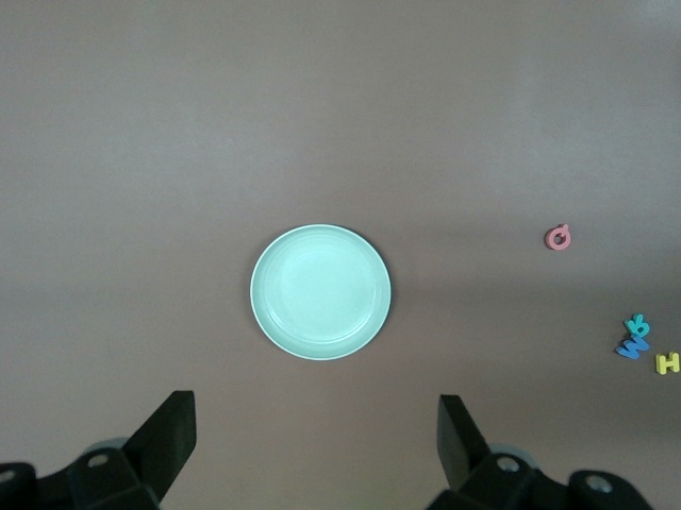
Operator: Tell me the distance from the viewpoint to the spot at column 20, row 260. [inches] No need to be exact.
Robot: It's roughly 23 in from the lens.
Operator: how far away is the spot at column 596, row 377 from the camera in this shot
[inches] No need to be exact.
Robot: Close to 25 in.
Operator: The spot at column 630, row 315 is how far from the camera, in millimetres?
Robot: I'd estimate 627 mm.
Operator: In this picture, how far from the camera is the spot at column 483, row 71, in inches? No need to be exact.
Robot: The spot at column 483, row 71 sits about 22 in away.
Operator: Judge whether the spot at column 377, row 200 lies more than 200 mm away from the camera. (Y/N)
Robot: Y
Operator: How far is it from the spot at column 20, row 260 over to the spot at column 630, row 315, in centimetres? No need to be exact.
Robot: About 91 cm, straight-line.
